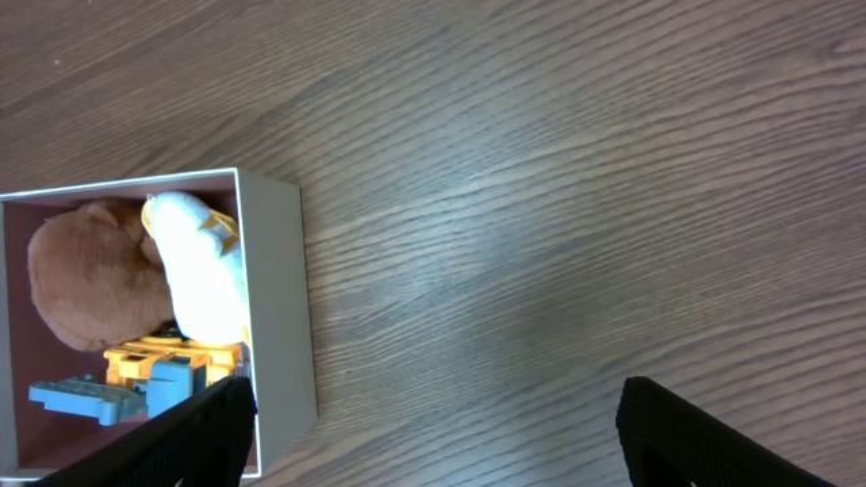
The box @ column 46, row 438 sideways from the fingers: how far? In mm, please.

left: 279

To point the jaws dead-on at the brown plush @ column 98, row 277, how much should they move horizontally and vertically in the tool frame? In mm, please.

left: 230 / down: 76

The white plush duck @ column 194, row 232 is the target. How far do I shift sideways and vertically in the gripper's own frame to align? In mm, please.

left: 165 / down: 49

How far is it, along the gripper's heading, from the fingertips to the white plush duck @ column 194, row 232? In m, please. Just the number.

0.206

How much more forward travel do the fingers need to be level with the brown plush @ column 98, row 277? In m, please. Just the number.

0.189

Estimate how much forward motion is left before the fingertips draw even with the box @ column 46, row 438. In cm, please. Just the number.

15.5

